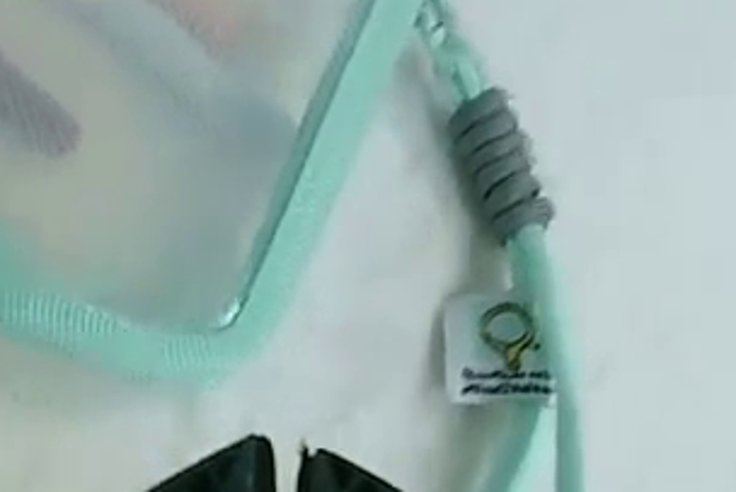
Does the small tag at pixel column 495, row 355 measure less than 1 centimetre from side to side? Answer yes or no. No.
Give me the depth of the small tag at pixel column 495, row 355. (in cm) 24.9 centimetres.
